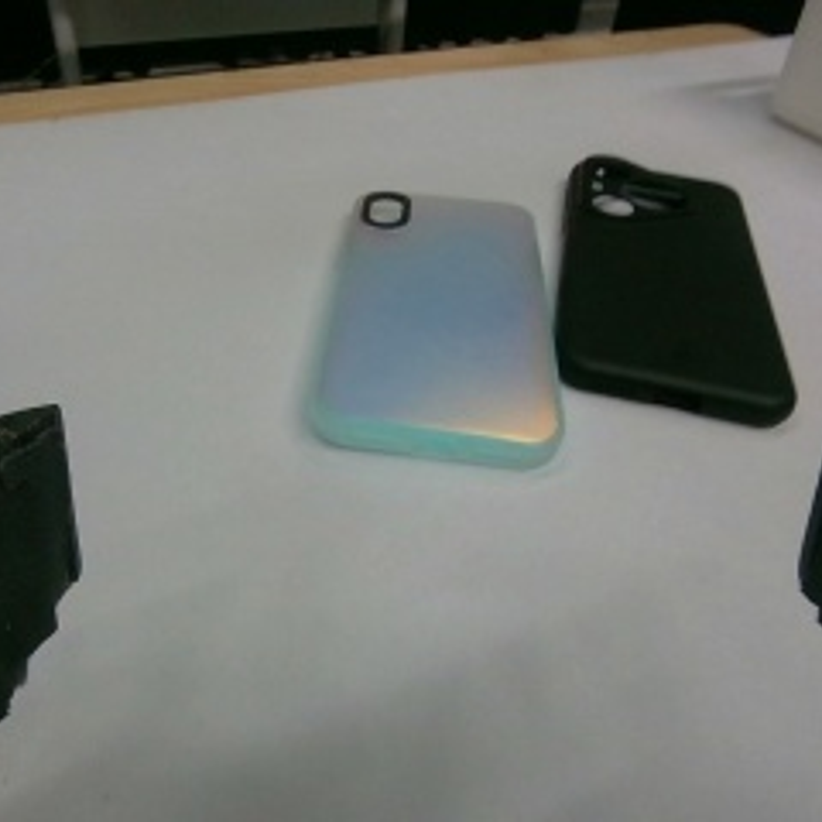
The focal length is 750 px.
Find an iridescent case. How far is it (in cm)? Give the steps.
Pixel: (440, 323)
Edges: (326, 314), (551, 341)
Size in the image = sqrt((551 - 326)**2 + (341 - 314)**2) = 227 px
Real size ~ 7.6 cm
Distance from the camera = focal length * real size / size in the image = 750 * 7.6 / 227 = 25.1 cm
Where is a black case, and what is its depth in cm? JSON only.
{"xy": [669, 292], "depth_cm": 26.9}
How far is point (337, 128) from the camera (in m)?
0.38
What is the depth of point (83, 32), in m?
1.52
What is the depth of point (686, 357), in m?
0.24
